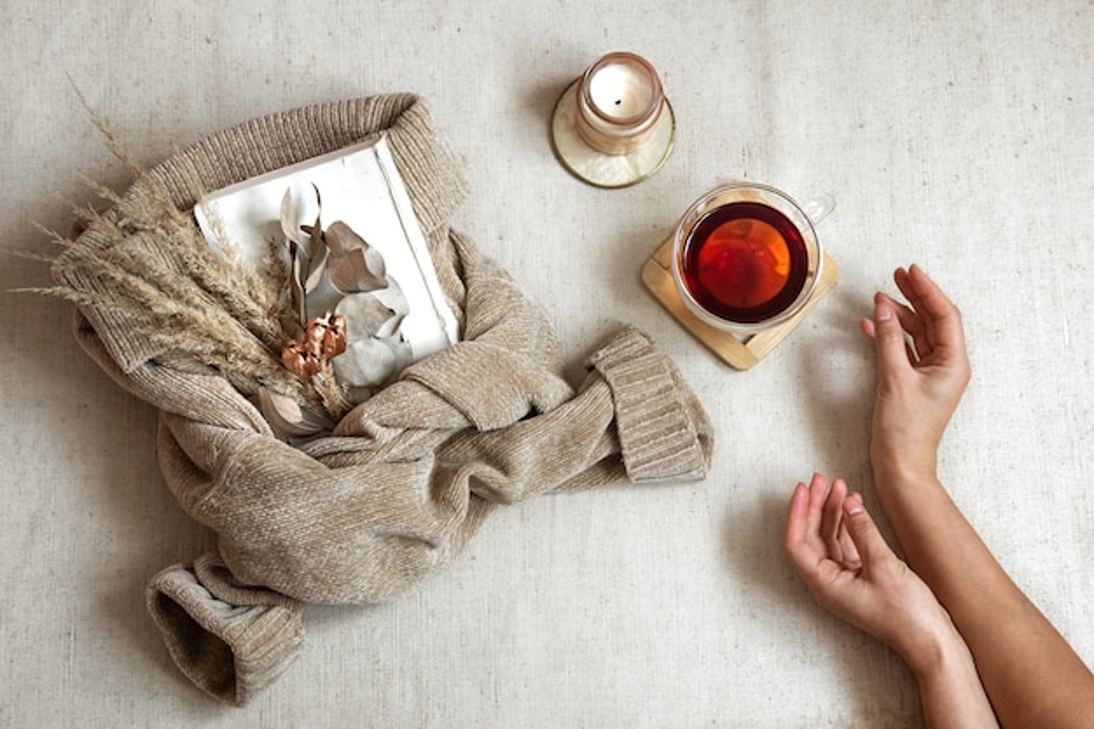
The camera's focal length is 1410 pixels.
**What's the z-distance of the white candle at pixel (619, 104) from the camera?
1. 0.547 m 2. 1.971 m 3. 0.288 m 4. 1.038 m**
4. 1.038 m

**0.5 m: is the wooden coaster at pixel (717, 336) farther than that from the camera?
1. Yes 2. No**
1. Yes

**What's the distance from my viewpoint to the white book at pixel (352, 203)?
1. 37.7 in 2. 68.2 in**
1. 37.7 in

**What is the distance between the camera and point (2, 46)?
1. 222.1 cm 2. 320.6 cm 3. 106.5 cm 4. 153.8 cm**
3. 106.5 cm

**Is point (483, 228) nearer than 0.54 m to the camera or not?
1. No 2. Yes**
1. No

